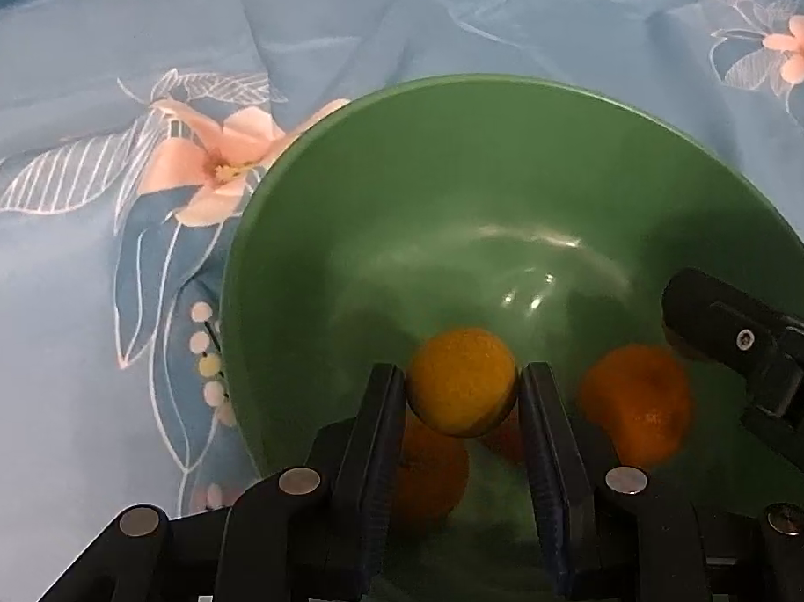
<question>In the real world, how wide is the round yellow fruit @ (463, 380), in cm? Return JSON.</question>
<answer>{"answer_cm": 2.3}</answer>
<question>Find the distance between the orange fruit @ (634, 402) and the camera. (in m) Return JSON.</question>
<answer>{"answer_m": 0.172}</answer>
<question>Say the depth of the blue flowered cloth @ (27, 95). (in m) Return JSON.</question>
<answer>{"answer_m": 0.241}</answer>
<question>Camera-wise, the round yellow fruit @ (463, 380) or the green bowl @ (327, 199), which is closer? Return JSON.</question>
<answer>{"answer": "round yellow fruit"}</answer>
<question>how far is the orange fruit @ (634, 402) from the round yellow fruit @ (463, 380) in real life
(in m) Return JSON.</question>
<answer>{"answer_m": 0.087}</answer>
